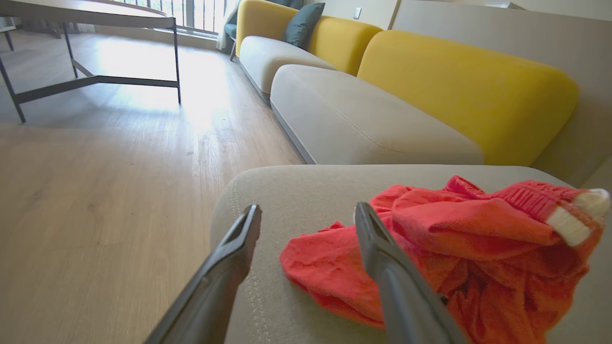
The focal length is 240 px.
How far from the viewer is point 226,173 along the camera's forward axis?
0.939 metres

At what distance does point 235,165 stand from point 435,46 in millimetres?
1056

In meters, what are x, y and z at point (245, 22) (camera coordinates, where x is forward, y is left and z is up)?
(2.230, 0.577, 1.417)

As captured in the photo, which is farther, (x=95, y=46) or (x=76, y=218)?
(x=95, y=46)

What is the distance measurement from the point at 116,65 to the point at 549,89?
95.91 inches

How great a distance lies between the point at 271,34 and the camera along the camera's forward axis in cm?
232.5

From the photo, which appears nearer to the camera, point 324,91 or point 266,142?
point 324,91

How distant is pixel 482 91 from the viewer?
2.822 ft

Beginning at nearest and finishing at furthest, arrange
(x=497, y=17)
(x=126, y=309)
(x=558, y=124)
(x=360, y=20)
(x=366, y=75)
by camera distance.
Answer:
(x=126, y=309) < (x=558, y=124) < (x=497, y=17) < (x=366, y=75) < (x=360, y=20)

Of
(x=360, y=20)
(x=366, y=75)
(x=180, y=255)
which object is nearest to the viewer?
(x=180, y=255)

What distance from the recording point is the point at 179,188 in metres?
0.821

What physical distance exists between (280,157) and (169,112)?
2.270 feet

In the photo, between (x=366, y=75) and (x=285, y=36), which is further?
(x=285, y=36)

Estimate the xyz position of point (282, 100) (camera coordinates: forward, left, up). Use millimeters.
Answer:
(1279, 127, 378)

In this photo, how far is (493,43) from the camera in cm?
106.4

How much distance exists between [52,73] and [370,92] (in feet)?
6.223

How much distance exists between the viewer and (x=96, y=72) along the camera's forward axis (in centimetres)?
150.3

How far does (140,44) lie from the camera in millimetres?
2347

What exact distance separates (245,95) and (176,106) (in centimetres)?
52.7

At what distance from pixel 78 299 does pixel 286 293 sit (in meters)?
0.551

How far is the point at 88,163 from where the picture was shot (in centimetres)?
82.2

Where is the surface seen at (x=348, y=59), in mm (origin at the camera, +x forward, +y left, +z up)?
(1613, -295, 757)

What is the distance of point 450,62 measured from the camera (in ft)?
3.252
